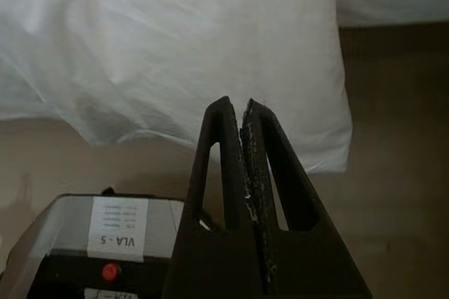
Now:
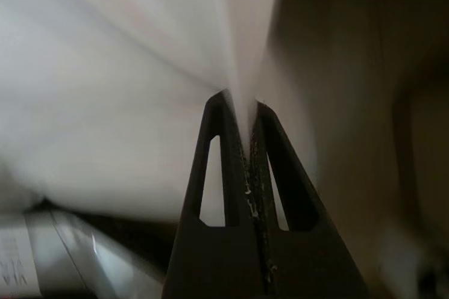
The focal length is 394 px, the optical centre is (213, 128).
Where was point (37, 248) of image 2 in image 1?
[151, 216]
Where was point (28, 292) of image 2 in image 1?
[132, 255]
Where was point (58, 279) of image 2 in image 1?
[160, 246]
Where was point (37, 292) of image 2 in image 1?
[139, 256]
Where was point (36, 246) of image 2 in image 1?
[151, 215]
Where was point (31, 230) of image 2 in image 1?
[150, 200]
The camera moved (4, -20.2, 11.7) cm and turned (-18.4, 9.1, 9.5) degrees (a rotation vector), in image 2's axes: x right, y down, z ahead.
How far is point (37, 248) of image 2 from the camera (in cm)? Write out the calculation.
Match in image 1: (151, 216)
Lens distortion: small
Without the rotation = (151, 216) rotated by (18.4, -9.1, -9.5) degrees = (92, 103)
Shift in y = 103 - 248 = -145 px
Pixels from centre = 103 - 128 = -25 px
Depth = (focal length * move down - pixels from centre * move ahead) / shift = (394 * (-20.2) - (-25) * 11.7) / (-145) = (-7958.8 - (-292.5)) / (-145) = -7666.3 / (-145) = 52.9 cm
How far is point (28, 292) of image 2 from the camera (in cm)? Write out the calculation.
Match in image 1: (132, 255)
Lens distortion: small
Without the rotation = (132, 255) rotated by (18.4, -9.1, -9.5) degrees = (82, 144)
Shift in y = 144 - 292 = -148 px
Pixels from centre = 144 - 128 = 16 px
Depth = (focal length * move down - pixels from centre * move ahead) / shift = (394 * (-20.2) - 16 * 11.7) / (-148) = (-7958.8 - 187.2) / (-148) = -8146 / (-148) = 55.0 cm
